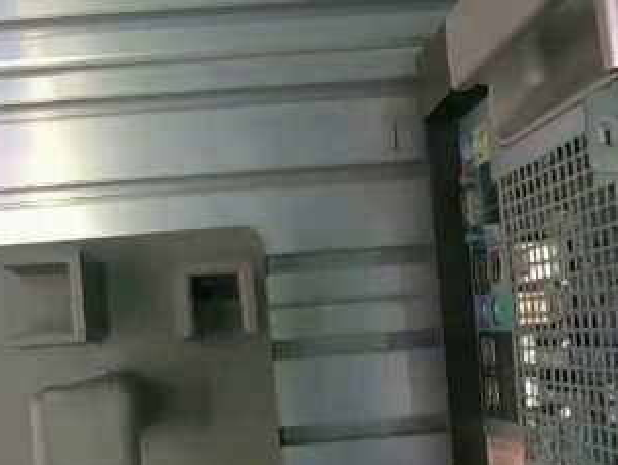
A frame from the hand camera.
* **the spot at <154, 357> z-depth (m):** 0.357
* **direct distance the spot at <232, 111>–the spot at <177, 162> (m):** 0.035
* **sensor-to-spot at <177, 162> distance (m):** 0.377
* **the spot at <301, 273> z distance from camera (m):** 0.378
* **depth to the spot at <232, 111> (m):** 0.384
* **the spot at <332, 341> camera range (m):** 0.376
